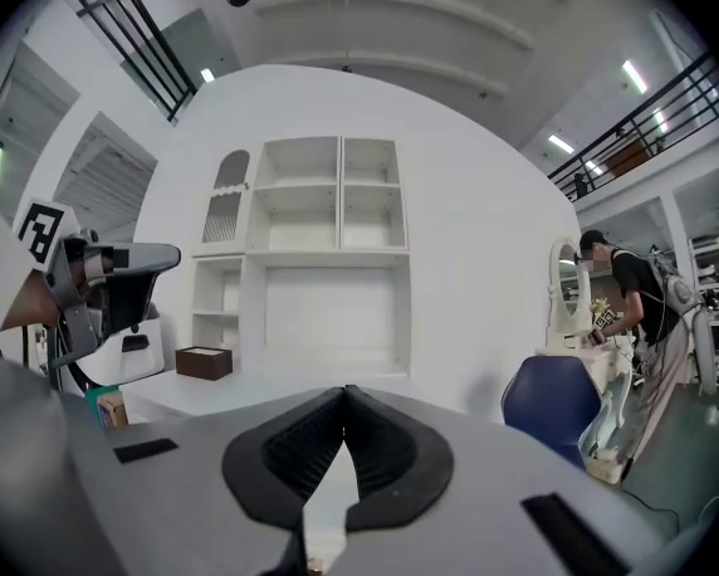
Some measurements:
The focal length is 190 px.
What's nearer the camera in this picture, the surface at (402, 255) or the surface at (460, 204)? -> the surface at (402, 255)
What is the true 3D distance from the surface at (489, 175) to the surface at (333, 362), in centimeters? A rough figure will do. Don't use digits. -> one hundred sixty centimetres
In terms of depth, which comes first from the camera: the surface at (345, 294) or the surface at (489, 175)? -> the surface at (345, 294)
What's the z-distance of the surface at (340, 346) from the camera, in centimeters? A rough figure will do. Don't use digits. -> ninety-one centimetres
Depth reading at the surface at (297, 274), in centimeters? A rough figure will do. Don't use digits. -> ninety-four centimetres
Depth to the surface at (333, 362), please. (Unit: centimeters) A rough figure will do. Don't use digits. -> eighty-nine centimetres
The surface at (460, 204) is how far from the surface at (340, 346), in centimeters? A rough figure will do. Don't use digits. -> one hundred nine centimetres
